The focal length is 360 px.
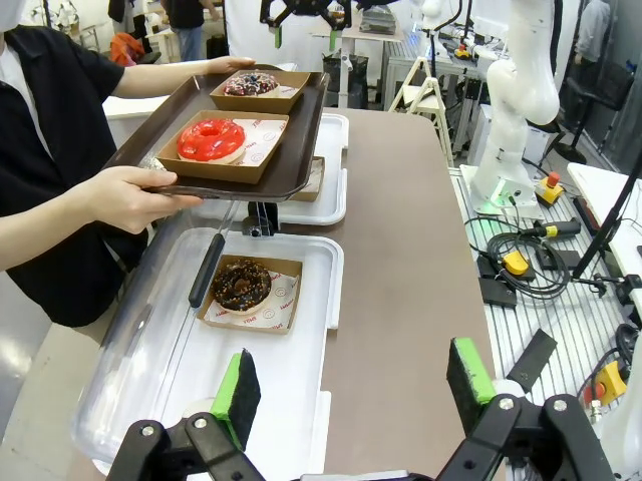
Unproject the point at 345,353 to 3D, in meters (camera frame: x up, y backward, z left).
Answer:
(-0.157, -0.527, -0.048)

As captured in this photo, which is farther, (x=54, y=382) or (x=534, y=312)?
(x=54, y=382)

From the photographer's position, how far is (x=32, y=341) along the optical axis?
4.405 ft

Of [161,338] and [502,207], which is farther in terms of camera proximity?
[502,207]

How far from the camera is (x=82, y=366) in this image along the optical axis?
4.379 feet

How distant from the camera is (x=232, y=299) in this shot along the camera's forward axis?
21.41 inches

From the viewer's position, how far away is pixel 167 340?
484mm

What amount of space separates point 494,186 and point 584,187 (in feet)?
1.210

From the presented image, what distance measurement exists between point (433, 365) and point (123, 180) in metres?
0.499

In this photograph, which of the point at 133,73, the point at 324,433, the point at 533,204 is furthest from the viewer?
the point at 533,204

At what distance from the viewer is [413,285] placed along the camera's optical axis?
64.4cm

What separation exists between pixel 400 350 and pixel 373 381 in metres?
0.074

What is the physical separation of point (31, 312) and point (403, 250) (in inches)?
71.33

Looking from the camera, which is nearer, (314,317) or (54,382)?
(314,317)

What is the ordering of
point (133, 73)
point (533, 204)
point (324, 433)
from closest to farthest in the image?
point (324, 433) < point (133, 73) < point (533, 204)

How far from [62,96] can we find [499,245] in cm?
103.5

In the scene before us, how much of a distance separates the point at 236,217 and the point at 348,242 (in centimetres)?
22.5

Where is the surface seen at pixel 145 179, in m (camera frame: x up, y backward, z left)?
(0.077, -0.373, 0.187)

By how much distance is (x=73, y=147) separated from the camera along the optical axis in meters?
0.473

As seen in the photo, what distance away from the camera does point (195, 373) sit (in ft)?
1.487

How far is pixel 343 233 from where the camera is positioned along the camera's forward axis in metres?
0.729

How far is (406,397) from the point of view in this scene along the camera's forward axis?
0.480m

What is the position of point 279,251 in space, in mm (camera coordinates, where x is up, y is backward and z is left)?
(-5, -659, 61)
